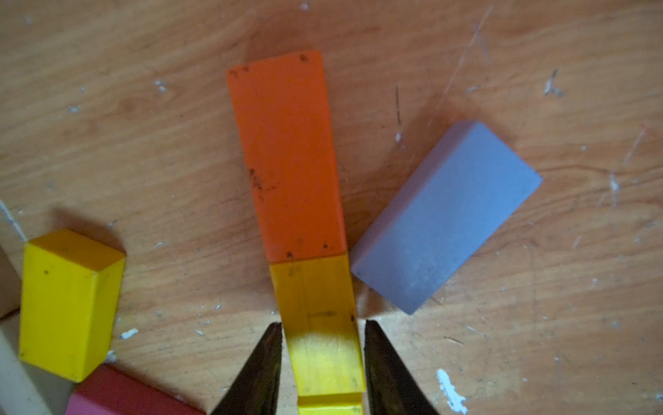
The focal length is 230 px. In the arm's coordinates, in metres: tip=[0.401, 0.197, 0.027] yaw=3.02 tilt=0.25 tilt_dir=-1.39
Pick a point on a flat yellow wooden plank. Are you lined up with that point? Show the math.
Flat yellow wooden plank: pixel (316, 298)
Where the gripper would land: (326, 334)
Gap right in the picture ~ -0.003 m
Gap up in the picture ~ 0.019 m
Picture right, in the arm's axes = (cos(yaw), sin(yaw)) = (cos(3.02), sin(3.02)) = (-0.993, 0.121)
Picture up, in the arm's axes = (-sin(yaw), cos(yaw)) = (-0.121, -0.993)
Move = gap right * picture right + gap up * picture up = -0.003 * (-0.993, 0.121) + 0.019 * (-0.121, -0.993) = (0.001, -0.019) m
New position = tip + move = (0.401, 0.197) + (0.001, -0.019) = (0.402, 0.178) m
Length of the move = sqrt(0.001**2 + (-0.019)**2) = 0.019 m
Lined up (within 0.02 m)? 0.019 < 0.02, so yes
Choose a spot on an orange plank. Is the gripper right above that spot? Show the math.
Orange plank: pixel (287, 155)
Where the gripper would land: (326, 334)
Gap right in the picture ~ -0.011 m
Gap up in the picture ~ 0.068 m
Picture right, in the arm's axes = (cos(yaw), sin(yaw)) = (cos(3.02), sin(3.02)) = (-0.993, 0.121)
Picture up, in the arm's axes = (-sin(yaw), cos(yaw)) = (-0.121, -0.993)
Move = gap right * picture right + gap up * picture up = -0.011 * (-0.993, 0.121) + 0.068 * (-0.121, -0.993) = (0.003, -0.069) m
New position = tip + move = (0.401, 0.197) + (0.003, -0.069) = (0.404, 0.128) m
Length of the move = sqrt(0.003**2 + (-0.069)**2) = 0.069 m
Lined up (within 0.02 m)? 0.069 >= 0.02, so no
